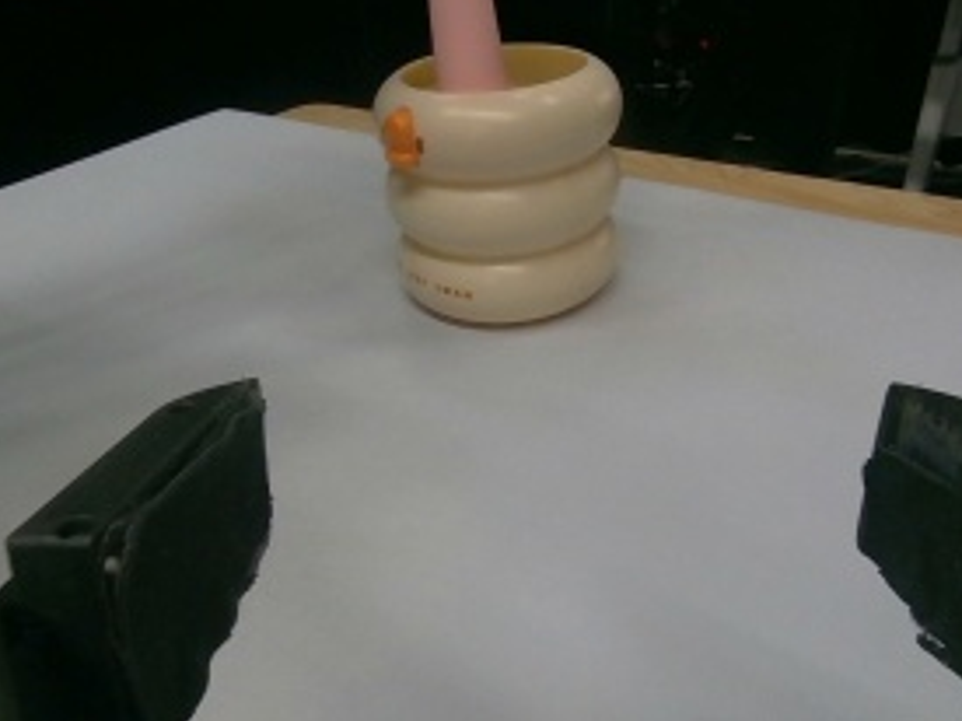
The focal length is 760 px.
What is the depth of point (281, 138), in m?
0.587
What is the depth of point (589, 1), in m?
1.548
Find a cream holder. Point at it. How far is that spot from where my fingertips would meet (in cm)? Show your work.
Where the fingertips would meet: at (549, 428), depth ≈ 11.2 cm
Cream holder: at (501, 183), depth ≈ 29.2 cm
Ahead = object depth - fingertip depth = 29.2 - 11.2 = 18.0 cm
Right of the fingertips ≈ -0.4 cm
Down from the fingertips ≈ -8.3 cm
Distance = √(ahead² + right² + down²) = √(18.0² + (-0.4)² + (-8.3)²) = 19.8 cm
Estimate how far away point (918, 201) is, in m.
0.451
